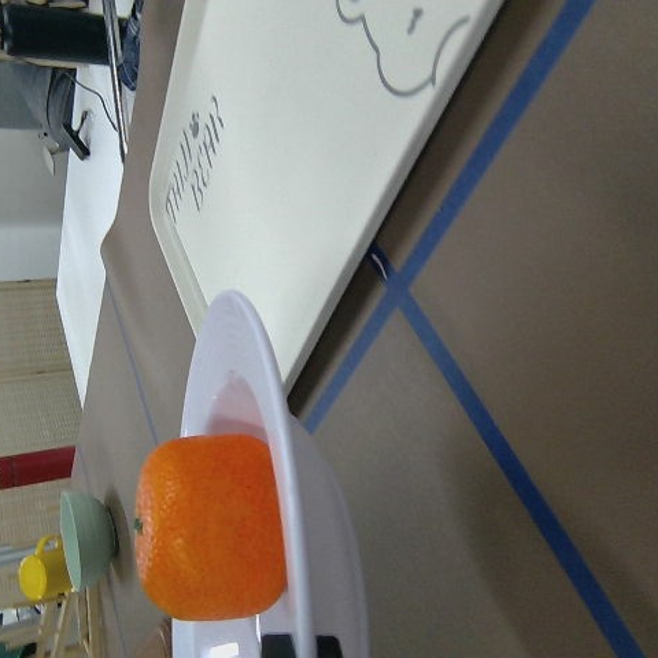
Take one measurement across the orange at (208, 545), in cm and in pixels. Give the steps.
True size ~ 5.4 cm
Edges: (199, 438), (215, 618)
Size in pixels = sqrt((215 - 199)**2 + (618 - 438)**2) = 181 px
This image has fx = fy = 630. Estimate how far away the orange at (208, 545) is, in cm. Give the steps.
Depth = focal length * true size / size in pixels = 630 * 5.4 / 181 = 18.8 cm
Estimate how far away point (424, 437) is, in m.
0.284
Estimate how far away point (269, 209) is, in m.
0.388
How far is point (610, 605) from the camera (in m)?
0.207
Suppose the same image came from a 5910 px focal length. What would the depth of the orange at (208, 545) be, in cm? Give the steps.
Depth = focal length * true size / size in pixels = 5910 * 5.4 / 181 = 176.3 cm
